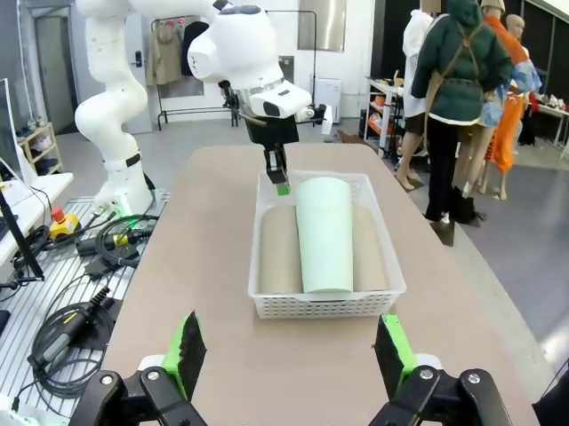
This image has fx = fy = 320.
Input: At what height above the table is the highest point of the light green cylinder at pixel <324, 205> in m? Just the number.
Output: 0.170
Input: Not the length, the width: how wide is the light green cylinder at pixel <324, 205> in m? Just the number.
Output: 0.071
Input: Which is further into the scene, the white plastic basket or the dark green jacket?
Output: dark green jacket
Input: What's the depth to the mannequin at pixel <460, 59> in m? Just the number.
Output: 1.433
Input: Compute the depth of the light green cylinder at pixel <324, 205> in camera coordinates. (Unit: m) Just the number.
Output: 0.431
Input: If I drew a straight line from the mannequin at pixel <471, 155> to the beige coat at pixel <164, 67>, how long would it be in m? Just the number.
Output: 3.391
